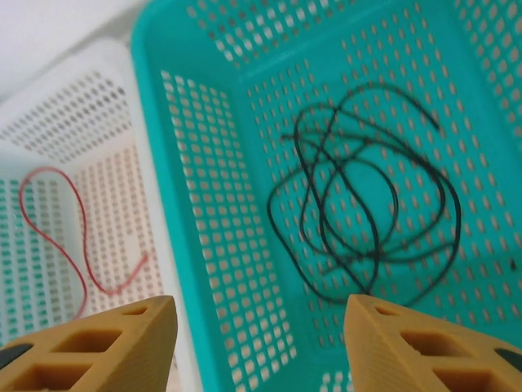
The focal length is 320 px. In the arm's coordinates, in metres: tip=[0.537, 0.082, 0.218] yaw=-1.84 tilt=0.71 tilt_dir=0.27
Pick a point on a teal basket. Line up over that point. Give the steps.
Teal basket: at (229, 71)
Spot straight below the gripper: (357, 261)
Error right in the image: about -0.111 m
Error up in the image: about 0.181 m
Image right, in the arm's axes = (cos(yaw), sin(yaw)) = (cos(-1.84), sin(-1.84)) = (-0.266, -0.964)
Image up, in the arm's axes = (-sin(yaw), cos(yaw)) = (0.964, -0.266)
Move = error right * image right + error up * image up = -0.111 * (-0.266, -0.964) + 0.181 * (0.964, -0.266) = (0.204, 0.059) m
Goal = tip + move = (0.537, 0.082) + (0.204, 0.059) = (0.741, 0.141) m
Length of the move = sqrt(0.204^2 + 0.059^2) = 0.212 m
Lined up before the move (within 0.02 m)? 0.212 >= 0.02, so no
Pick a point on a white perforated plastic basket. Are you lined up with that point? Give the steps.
White perforated plastic basket: at (68, 122)
Spot straight below the gripper: (357, 261)
Error right in the image: about -0.293 m
Error up in the image: about 0.144 m
Image right, in the arm's axes = (cos(yaw), sin(yaw)) = (cos(-1.84), sin(-1.84)) = (-0.266, -0.964)
Image up, in the arm's axes = (-sin(yaw), cos(yaw)) = (0.964, -0.266)
Move = error right * image right + error up * image up = -0.293 * (-0.266, -0.964) + 0.144 * (0.964, -0.266) = (0.217, 0.244) m
Goal = tip + move = (0.537, 0.082) + (0.217, 0.244) = (0.754, 0.326) m
Length of the move = sqrt(0.217^2 + 0.244^2) = 0.327 m
Lined up (within 0.02 m)? 0.327 >= 0.02, so no
